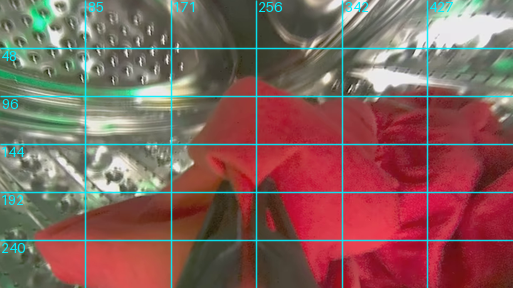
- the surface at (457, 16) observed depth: 322mm
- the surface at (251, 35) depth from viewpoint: 359mm
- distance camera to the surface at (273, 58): 384mm
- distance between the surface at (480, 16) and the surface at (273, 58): 193mm
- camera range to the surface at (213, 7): 330mm
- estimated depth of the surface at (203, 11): 332mm
